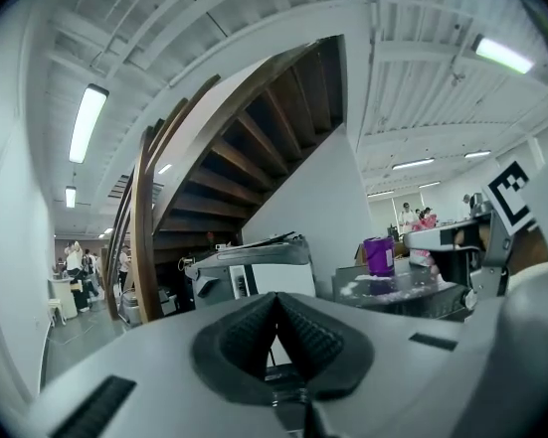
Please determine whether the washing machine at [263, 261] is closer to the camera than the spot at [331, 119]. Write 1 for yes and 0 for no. 1
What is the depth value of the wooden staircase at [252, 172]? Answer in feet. 4.7 feet
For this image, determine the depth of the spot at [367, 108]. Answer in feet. 4.2 feet
